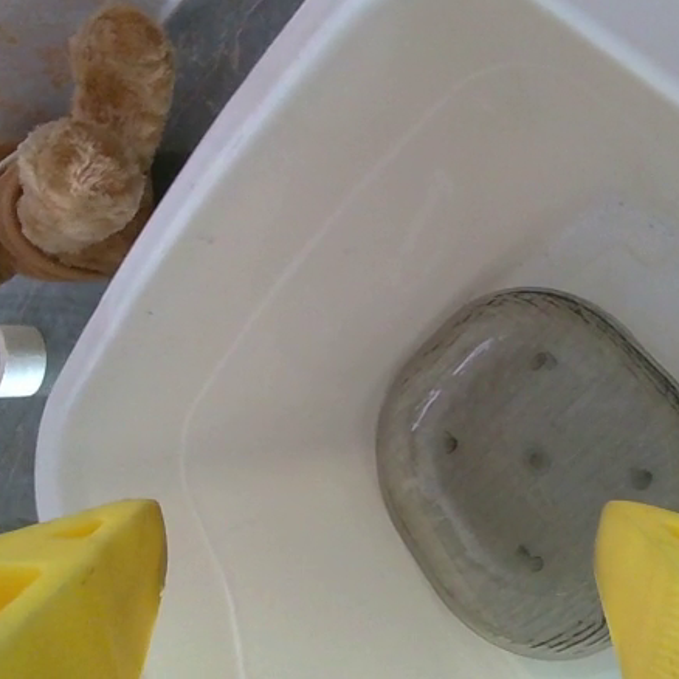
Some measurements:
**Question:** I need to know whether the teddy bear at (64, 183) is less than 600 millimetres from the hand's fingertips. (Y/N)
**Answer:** Y

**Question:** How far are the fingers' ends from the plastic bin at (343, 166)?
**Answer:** 120 millimetres

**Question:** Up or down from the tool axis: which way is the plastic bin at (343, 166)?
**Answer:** up

